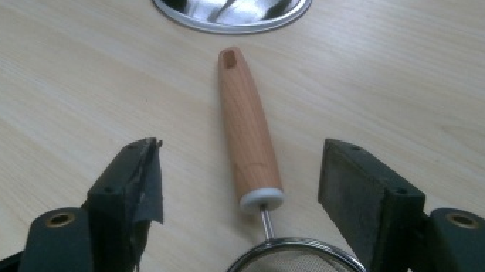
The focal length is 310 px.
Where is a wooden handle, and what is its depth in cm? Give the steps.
Location: (250, 135)
Edge pixels: (225, 125), (264, 116)
Size in the image = sqrt((264 - 225)**2 + (125 - 116)**2) = 40 px
Real size ~ 2.2 cm
Distance from the camera = focal length * real size / size in the image = 310 * 2.2 / 40 = 17.1 cm
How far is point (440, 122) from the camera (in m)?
0.19
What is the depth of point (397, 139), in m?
0.18
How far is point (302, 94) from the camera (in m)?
0.20
